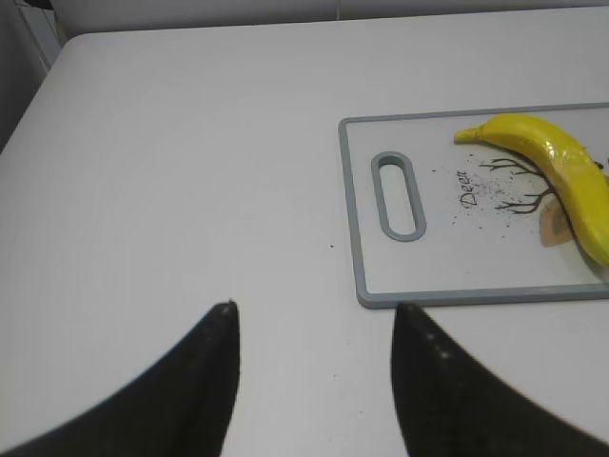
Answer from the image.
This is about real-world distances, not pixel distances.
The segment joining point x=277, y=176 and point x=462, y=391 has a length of 15.6in.
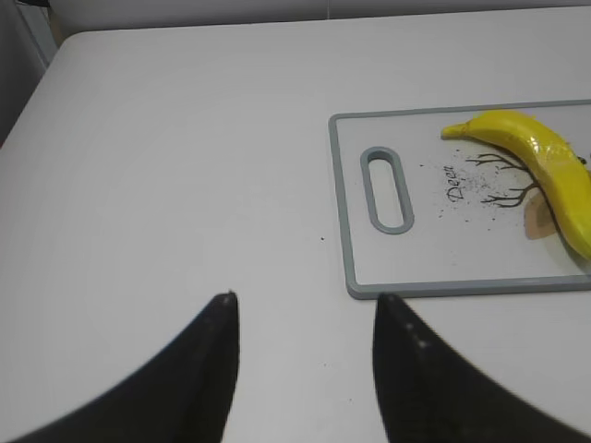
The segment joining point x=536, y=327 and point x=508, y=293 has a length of 1.2in.
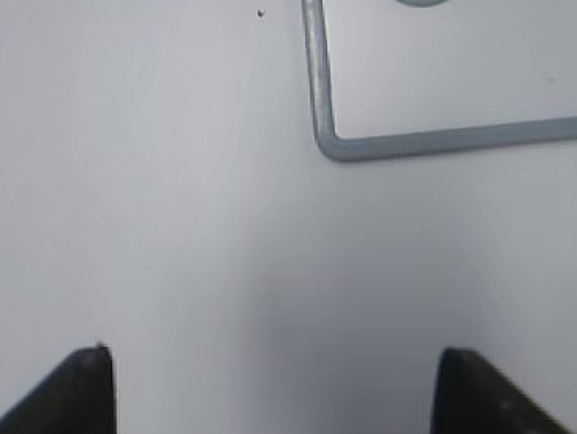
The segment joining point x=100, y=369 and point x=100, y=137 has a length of 8.5in.
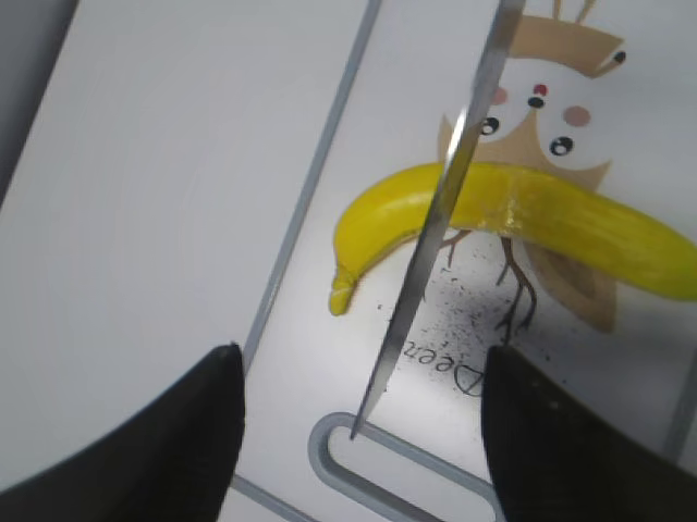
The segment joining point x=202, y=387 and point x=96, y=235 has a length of 11.7in.
